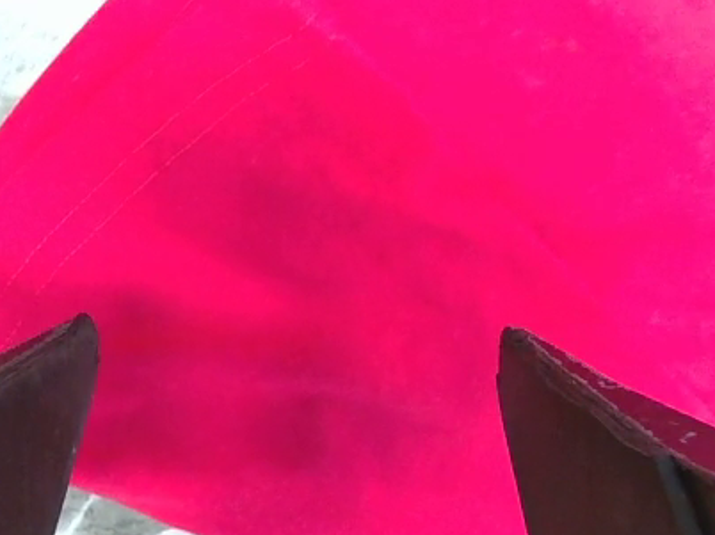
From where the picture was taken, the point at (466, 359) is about 20.8 centimeters away.
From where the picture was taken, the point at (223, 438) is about 19.1 centimeters away.
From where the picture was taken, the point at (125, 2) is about 15.7 centimeters away.
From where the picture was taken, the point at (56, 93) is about 15.7 centimeters away.
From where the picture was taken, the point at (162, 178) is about 16.9 centimeters away.
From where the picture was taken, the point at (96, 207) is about 16.6 centimeters away.
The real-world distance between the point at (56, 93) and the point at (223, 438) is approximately 9.9 centimeters.
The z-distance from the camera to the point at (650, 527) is 8.2 centimeters.
